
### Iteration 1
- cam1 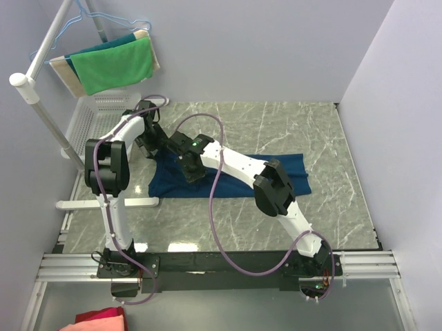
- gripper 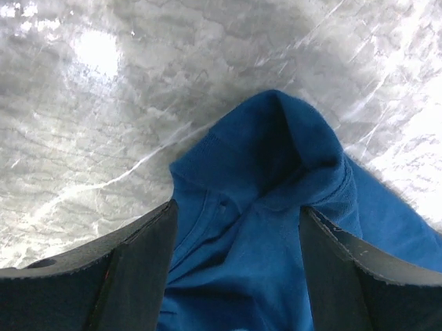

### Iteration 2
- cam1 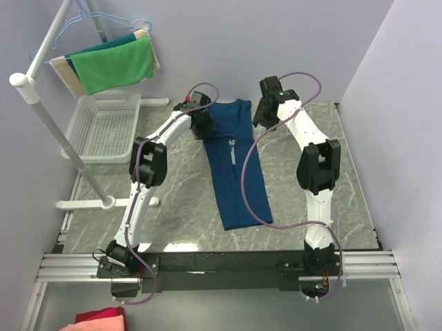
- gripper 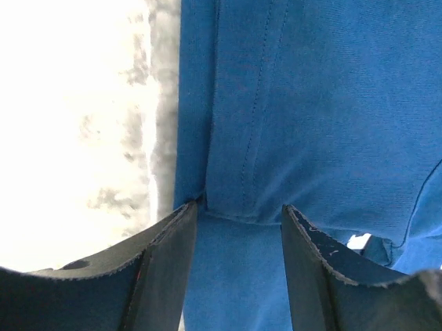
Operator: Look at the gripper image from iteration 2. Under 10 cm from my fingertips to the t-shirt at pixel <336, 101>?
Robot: Yes.
